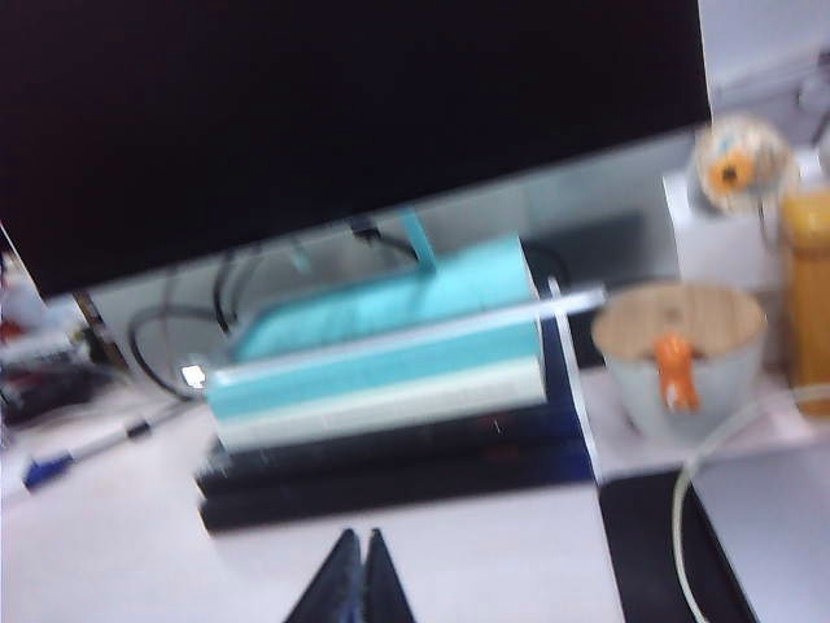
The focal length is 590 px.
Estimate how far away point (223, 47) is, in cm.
40.4
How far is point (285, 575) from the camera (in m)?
0.395
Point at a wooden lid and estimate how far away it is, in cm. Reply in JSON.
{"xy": [719, 318], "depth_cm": 37.7}
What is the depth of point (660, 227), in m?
0.603
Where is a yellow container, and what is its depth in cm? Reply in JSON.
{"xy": [806, 214], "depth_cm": 35.6}
